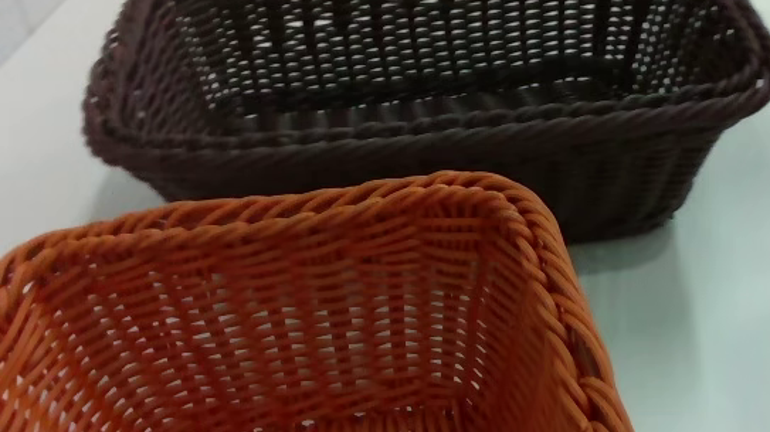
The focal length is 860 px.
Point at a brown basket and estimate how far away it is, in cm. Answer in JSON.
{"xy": [590, 84], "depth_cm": 50.7}
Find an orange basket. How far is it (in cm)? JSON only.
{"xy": [322, 417], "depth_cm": 35.4}
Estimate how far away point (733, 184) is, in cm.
46.3
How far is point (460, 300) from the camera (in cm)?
31.7
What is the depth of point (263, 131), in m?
0.49
